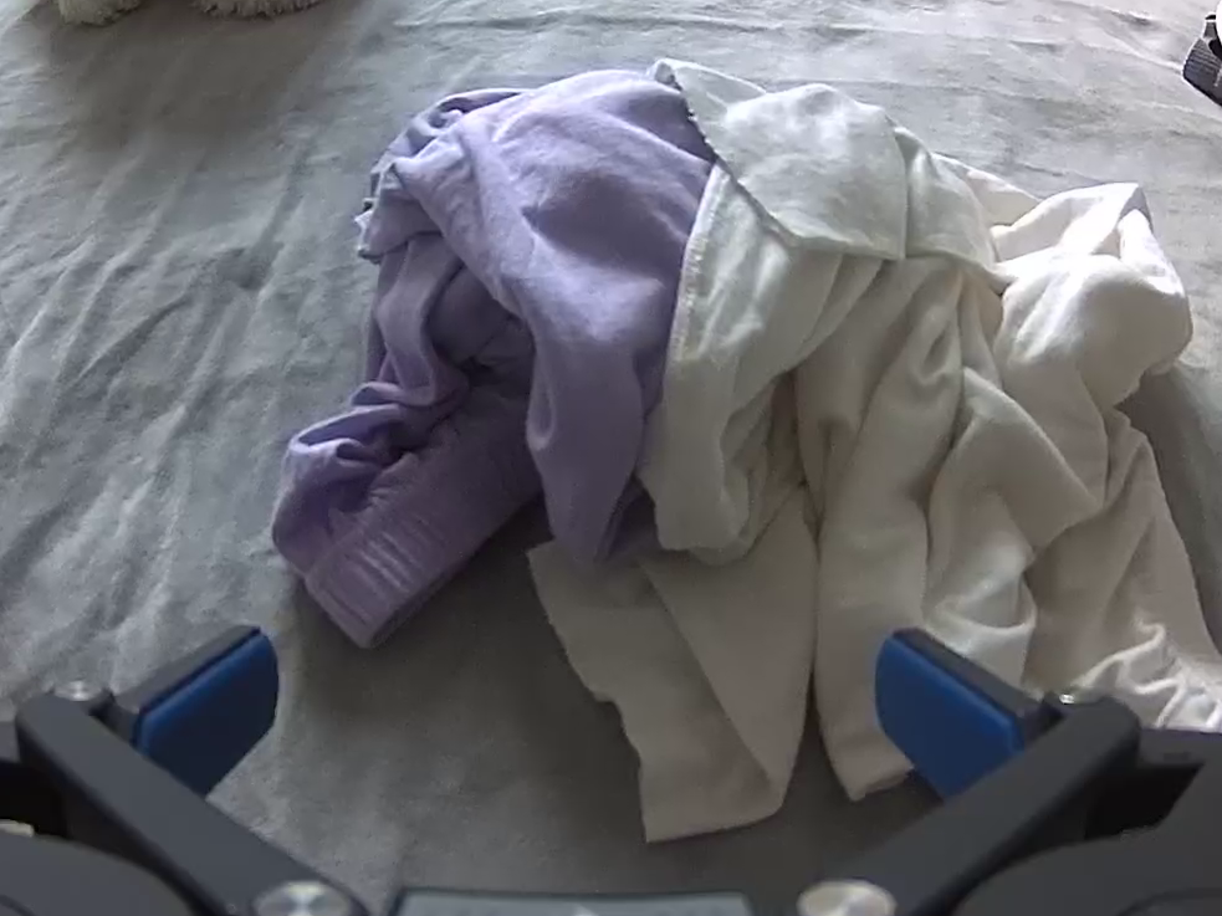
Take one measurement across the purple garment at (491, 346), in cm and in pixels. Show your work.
Real span ≈ 13.0 cm
Opposite edges: (448, 577), (540, 88)
Span in the image = √((540 - 448)² + (577 - 88)²) = 498 px
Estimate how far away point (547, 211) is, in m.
0.210
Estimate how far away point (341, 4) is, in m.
0.460
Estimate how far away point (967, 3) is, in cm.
47.1
